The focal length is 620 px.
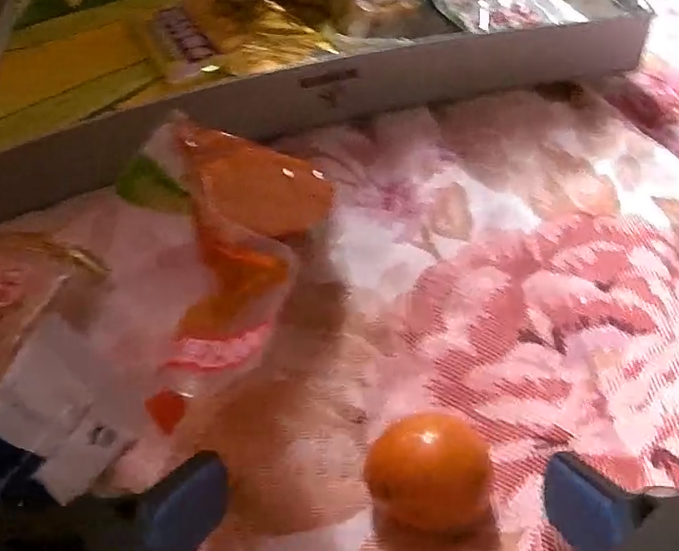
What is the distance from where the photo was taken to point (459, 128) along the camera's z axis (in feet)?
0.868

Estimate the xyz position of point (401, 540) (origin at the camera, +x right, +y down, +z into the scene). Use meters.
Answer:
(0.016, 0.072, 0.156)

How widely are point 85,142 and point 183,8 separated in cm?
13.8

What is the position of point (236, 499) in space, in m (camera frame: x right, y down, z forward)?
(-0.030, 0.062, 0.164)

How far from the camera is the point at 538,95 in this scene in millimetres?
278

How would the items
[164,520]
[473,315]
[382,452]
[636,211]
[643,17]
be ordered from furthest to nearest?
[643,17] → [636,211] → [473,315] → [382,452] → [164,520]

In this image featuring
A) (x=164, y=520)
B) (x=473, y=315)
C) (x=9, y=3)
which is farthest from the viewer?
(x=9, y=3)

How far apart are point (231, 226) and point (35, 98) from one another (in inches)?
8.44

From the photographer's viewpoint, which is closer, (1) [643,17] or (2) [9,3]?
(1) [643,17]

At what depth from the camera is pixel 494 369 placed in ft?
0.624

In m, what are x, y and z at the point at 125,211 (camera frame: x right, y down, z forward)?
(-0.088, -0.027, 0.242)

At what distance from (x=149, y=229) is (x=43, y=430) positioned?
9.8cm

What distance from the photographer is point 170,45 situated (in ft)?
0.985

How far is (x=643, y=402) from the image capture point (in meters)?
0.183

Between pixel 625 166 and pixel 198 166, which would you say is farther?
pixel 625 166

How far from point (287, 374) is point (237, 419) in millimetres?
21

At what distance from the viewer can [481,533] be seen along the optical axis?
157 millimetres

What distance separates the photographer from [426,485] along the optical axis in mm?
147

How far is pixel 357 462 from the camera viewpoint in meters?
0.172

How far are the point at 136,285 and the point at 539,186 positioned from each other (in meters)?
0.163

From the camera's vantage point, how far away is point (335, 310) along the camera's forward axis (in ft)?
0.681

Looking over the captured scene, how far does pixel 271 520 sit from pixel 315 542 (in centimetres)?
1.4

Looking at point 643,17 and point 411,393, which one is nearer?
point 411,393
